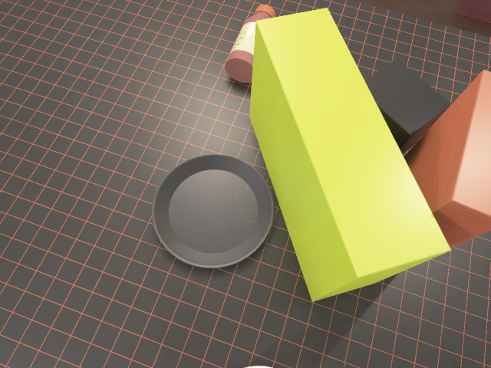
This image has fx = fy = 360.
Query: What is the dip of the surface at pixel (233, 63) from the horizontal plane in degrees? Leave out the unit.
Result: 89
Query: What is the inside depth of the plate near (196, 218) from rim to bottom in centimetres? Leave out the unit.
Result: 0.8
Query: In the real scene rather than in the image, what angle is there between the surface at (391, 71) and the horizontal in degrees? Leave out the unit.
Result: 0
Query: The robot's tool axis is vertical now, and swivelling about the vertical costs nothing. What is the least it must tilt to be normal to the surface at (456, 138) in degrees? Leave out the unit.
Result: 90
